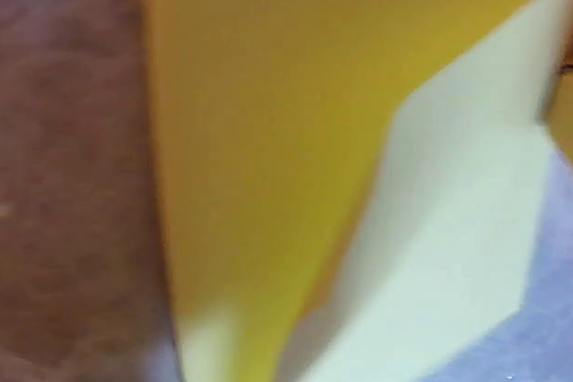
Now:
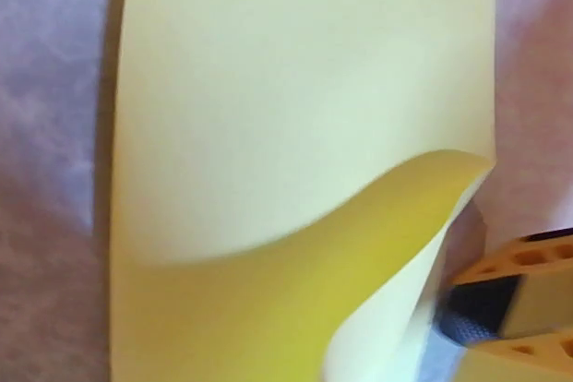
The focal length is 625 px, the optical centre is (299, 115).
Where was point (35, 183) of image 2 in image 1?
out of view
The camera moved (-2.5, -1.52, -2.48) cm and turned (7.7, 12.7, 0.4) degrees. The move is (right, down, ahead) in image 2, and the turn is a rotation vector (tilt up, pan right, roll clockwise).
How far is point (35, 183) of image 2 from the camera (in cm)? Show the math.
In image 1: out of view, so can't triangulate
Estimated depth ≈ 7.1 cm
